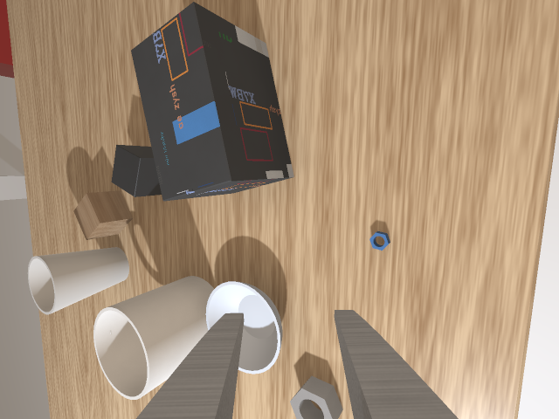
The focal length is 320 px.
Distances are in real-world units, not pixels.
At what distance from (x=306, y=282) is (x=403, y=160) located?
0.136m

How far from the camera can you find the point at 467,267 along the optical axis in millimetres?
221

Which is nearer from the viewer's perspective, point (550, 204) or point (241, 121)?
point (241, 121)

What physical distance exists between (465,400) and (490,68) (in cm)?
23.2

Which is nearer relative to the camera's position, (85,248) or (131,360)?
(131,360)

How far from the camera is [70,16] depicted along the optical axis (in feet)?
1.458

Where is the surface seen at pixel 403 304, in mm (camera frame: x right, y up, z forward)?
(97, -74, 247)

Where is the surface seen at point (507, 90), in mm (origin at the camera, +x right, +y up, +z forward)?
(142, 75, 198)

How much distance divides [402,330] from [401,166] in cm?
12.9

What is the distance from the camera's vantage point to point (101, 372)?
518 mm

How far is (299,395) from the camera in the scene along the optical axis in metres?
0.286

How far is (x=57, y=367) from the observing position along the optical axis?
2.000 ft

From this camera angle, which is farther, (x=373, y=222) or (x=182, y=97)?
(x=373, y=222)

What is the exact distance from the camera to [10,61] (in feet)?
5.300

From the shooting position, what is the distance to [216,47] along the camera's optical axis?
223 mm

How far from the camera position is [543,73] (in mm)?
188

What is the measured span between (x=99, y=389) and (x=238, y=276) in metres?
0.399

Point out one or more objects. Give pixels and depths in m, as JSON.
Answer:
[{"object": "mug", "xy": [159, 332], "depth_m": 0.284}, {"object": "block", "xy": [135, 170], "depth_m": 0.334}, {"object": "box", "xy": [210, 107], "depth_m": 0.213}, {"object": "cup", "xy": [74, 276], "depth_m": 0.374}, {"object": "bowl", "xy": [255, 323], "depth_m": 0.325}, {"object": "nut", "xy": [376, 243], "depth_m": 0.250}]
